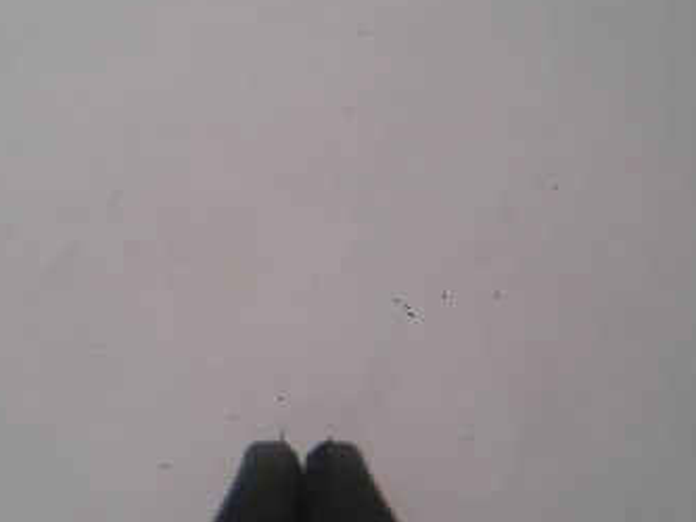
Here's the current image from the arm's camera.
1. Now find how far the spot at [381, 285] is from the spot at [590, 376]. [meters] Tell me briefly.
approx 0.074 m
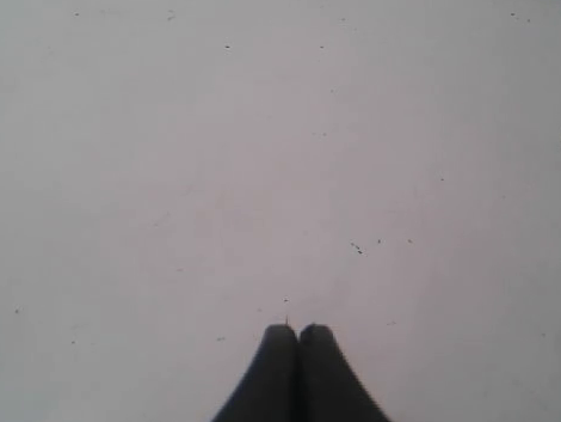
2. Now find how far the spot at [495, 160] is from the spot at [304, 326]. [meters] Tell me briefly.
approx 0.215 m
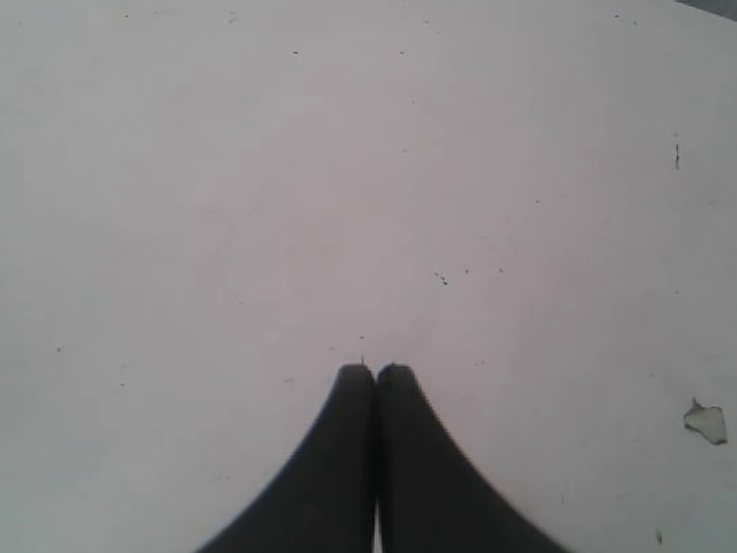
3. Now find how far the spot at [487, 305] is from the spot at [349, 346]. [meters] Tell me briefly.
approx 0.079 m
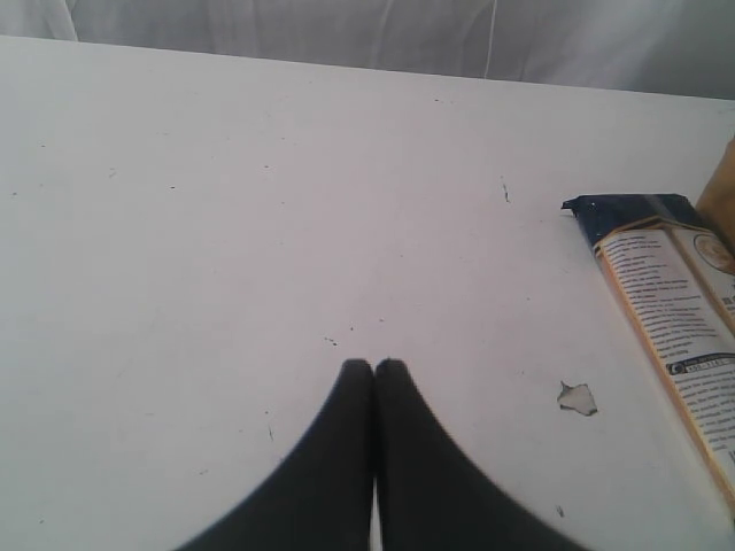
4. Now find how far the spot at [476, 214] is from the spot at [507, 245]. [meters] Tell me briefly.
approx 0.042 m
